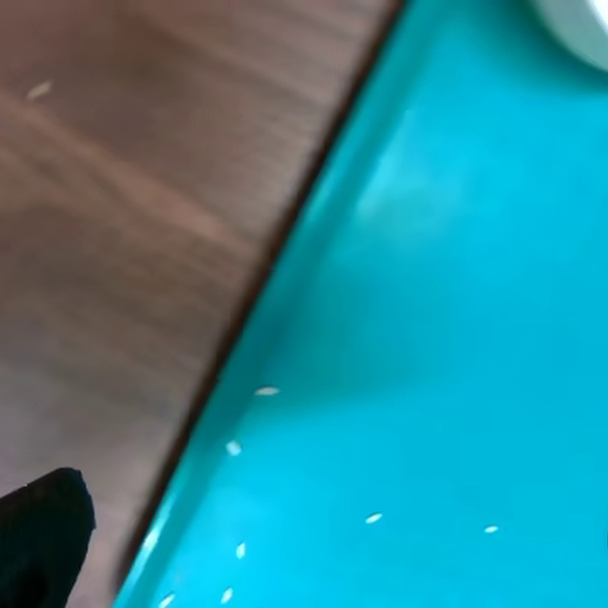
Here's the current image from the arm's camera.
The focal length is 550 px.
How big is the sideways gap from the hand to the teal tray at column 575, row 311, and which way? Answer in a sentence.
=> The left-right offset of the teal tray at column 575, row 311 with respect to the end effector is 9.1 centimeters right.
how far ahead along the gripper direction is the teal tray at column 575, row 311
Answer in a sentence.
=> For the fingertips to be even with the teal tray at column 575, row 311, the arm must advance 12.8 centimeters.
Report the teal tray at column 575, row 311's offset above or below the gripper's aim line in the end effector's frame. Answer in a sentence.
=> The up/down offset of the teal tray at column 575, row 311 from the tool axis, in gripper coordinates, is 2.8 centimeters down.
